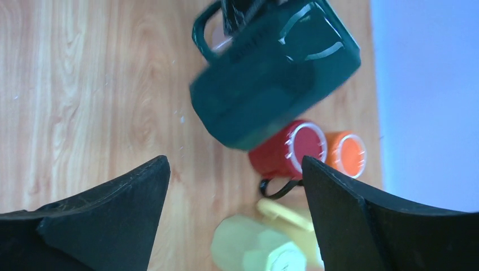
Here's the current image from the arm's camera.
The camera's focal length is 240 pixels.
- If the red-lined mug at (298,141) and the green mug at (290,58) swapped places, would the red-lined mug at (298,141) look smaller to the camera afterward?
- No
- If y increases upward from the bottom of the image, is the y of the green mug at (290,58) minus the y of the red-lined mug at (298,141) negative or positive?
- Positive
